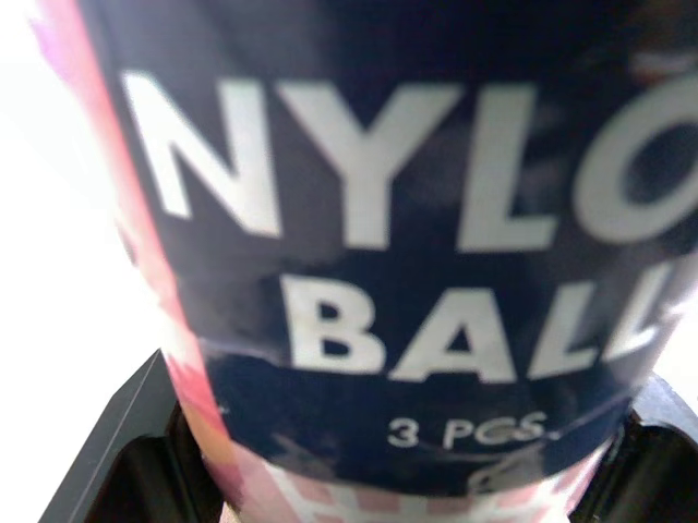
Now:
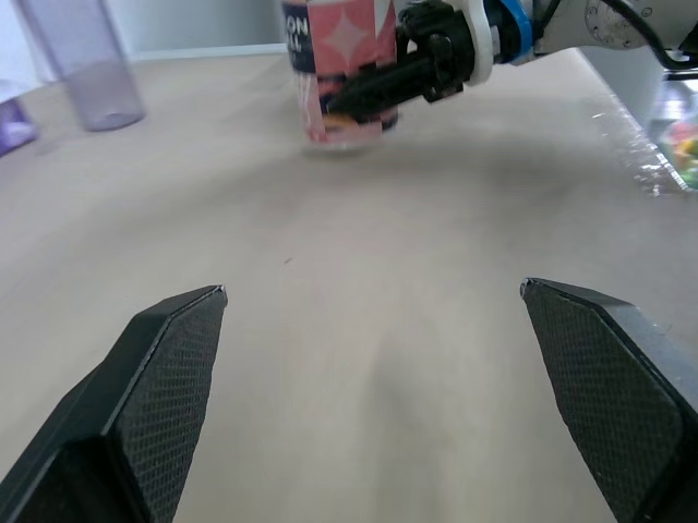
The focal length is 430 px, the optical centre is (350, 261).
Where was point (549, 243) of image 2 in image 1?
hidden
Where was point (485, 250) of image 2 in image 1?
hidden
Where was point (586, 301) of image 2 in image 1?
on the gripper
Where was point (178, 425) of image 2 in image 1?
on the gripper
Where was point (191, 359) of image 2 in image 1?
on the gripper
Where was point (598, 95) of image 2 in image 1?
out of view
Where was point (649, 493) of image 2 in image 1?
on the gripper
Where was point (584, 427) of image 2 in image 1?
on the gripper
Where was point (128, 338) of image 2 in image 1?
on the gripper
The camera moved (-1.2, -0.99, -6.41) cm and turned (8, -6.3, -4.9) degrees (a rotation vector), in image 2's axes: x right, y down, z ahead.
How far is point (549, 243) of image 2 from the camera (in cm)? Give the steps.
Same point in image 1: hidden, so can't triangulate
Estimated depth ≈ 23.3 cm
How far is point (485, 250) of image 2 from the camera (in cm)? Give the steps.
Same point in image 1: hidden, so can't triangulate
Estimated depth ≈ 23.2 cm
